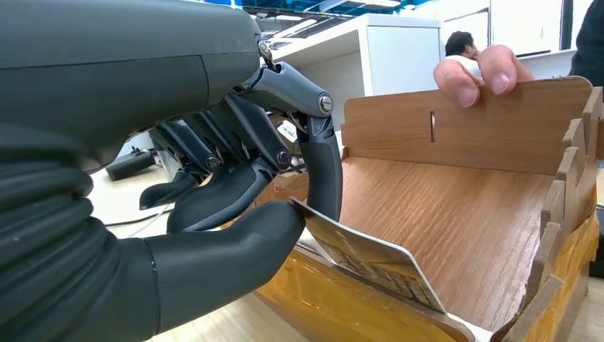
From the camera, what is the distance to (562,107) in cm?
19.6

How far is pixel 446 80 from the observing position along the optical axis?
0.23m

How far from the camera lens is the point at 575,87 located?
0.616 feet

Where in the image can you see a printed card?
(371,260)

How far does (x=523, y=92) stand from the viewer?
20.8cm

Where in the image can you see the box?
[456,214]
